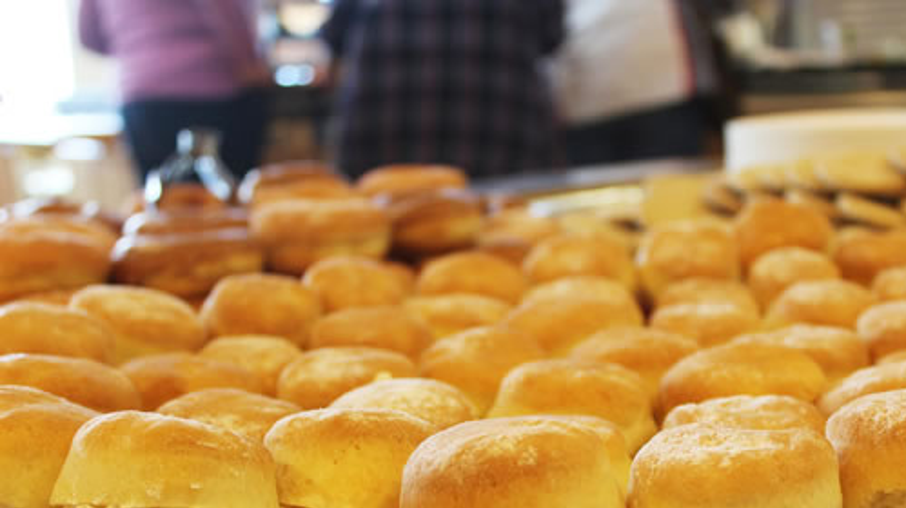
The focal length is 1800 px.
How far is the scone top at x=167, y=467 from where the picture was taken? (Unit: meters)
about 0.485 meters
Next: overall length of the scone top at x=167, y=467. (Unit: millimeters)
about 57 millimeters
